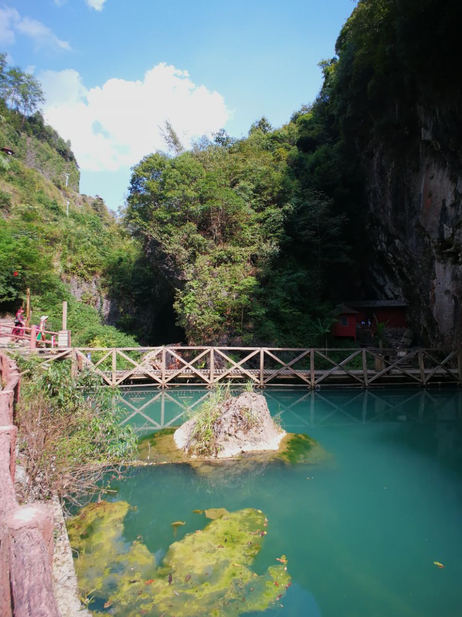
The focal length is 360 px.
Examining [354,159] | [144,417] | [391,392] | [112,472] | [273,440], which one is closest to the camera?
[112,472]

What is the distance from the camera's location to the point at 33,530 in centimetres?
138

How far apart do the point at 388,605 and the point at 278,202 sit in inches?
651

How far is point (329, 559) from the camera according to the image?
4036 mm

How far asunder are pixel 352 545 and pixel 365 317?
17.1 m

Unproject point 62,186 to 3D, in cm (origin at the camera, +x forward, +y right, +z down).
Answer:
(3342, -1533, -1106)

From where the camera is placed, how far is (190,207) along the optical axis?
629 inches

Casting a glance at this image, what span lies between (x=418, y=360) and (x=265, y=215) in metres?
8.84

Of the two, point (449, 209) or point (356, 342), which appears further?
point (356, 342)

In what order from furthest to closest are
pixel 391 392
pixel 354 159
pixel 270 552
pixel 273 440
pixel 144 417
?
pixel 354 159
pixel 391 392
pixel 144 417
pixel 273 440
pixel 270 552

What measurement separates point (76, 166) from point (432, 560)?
4432cm

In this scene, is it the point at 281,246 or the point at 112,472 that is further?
the point at 281,246

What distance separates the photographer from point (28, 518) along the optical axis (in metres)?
1.45

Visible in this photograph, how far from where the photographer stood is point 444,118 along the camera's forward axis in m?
11.4

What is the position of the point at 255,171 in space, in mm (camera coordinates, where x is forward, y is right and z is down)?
(17961, 1180, -6665)

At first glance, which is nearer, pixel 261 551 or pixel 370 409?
pixel 261 551

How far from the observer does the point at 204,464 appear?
620 cm

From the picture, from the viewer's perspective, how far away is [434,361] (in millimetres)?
13213

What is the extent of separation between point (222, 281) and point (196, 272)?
50.5 inches

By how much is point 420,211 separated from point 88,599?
15124mm

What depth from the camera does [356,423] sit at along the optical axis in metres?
9.08

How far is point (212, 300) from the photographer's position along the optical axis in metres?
14.6

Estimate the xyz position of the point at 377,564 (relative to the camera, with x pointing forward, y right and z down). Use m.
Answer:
(3.97, 1.62, 2.83)
